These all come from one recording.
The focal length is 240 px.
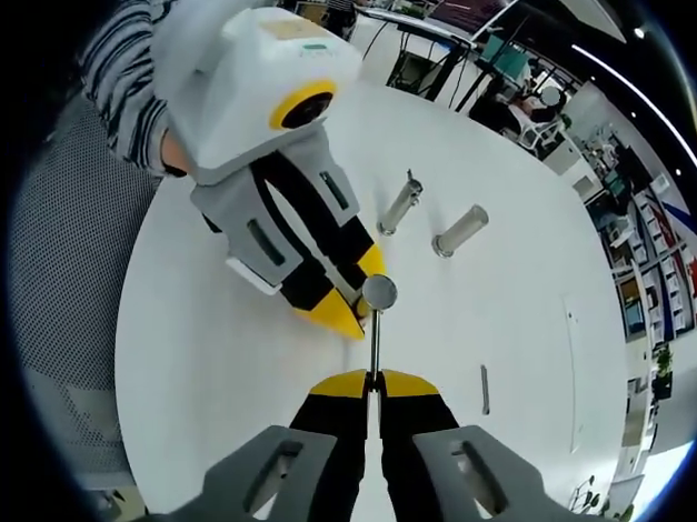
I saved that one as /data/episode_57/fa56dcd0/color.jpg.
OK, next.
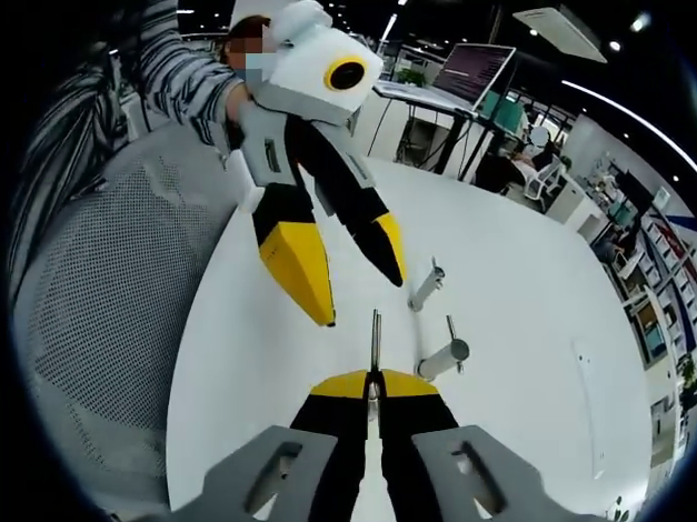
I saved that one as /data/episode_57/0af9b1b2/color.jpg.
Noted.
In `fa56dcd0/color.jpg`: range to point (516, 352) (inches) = 8
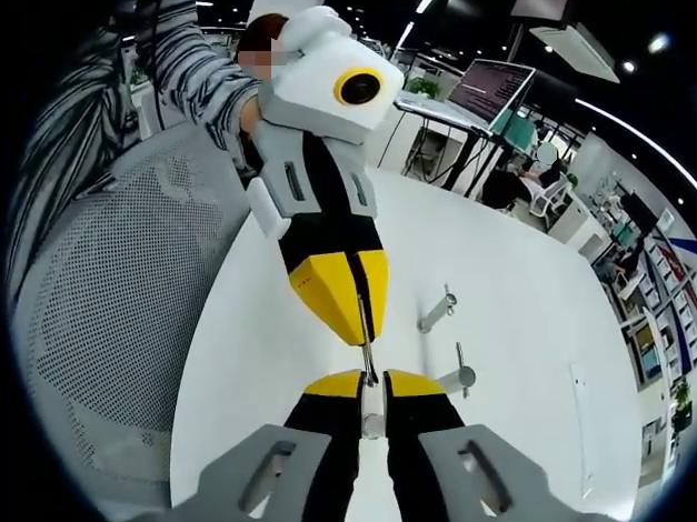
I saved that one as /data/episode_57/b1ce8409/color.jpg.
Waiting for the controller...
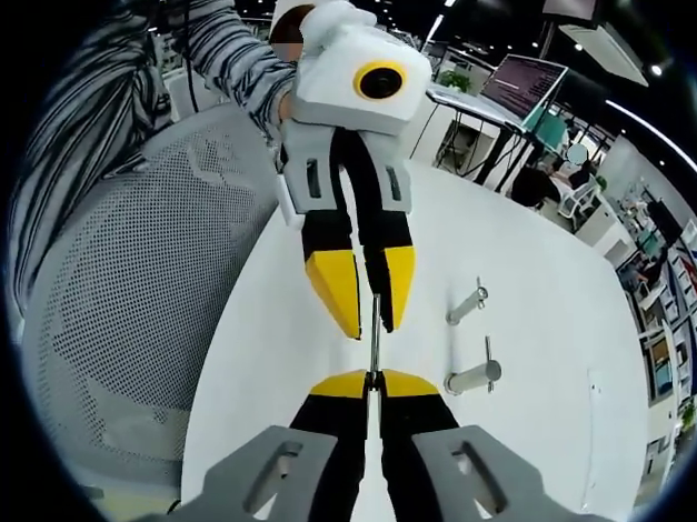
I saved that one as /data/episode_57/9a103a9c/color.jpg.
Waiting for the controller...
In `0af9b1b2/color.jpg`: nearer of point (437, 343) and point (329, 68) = point (329, 68)
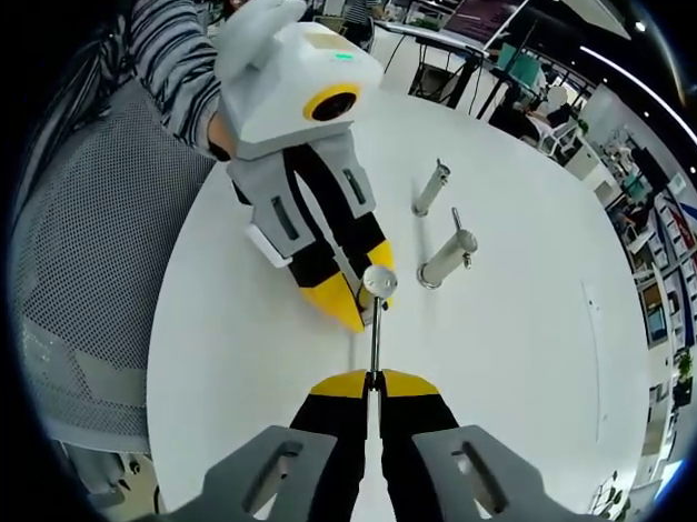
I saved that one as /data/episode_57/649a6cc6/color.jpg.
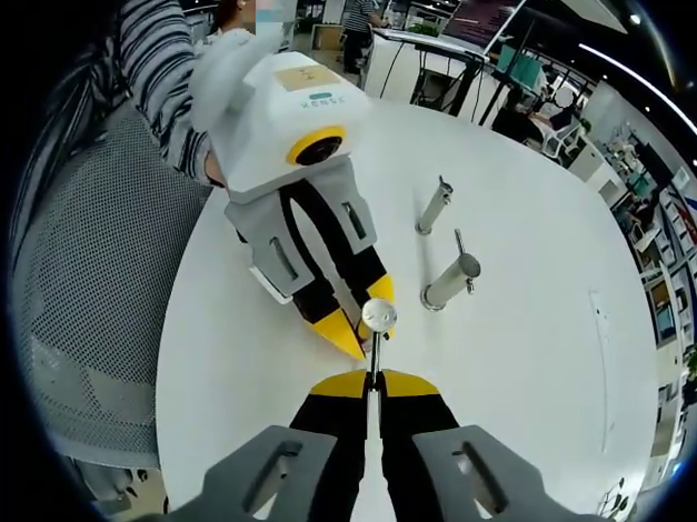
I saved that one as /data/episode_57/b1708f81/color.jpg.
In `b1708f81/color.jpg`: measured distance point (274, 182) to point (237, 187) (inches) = 1
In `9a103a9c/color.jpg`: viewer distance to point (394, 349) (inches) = 9
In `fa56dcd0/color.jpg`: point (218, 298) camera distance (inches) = 6
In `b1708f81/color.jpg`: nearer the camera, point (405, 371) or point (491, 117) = point (405, 371)
